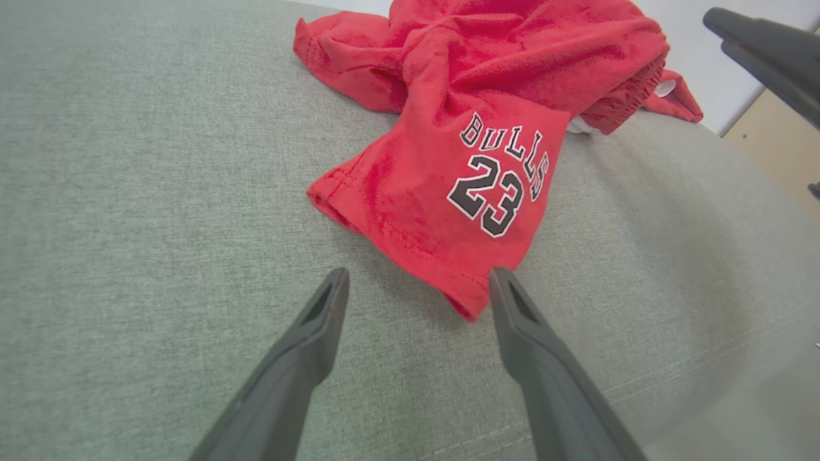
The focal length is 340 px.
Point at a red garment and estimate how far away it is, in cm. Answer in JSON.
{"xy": [676, 104], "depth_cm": 41.7}
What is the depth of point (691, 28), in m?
0.83
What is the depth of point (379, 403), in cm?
13.2
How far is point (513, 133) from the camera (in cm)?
17.7
